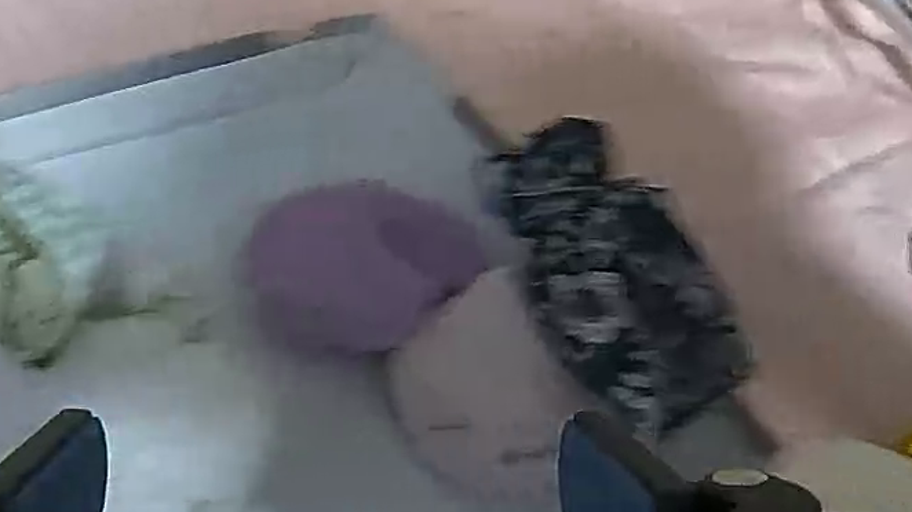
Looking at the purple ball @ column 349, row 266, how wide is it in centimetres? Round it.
7 centimetres
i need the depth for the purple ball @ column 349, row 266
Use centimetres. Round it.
29 centimetres
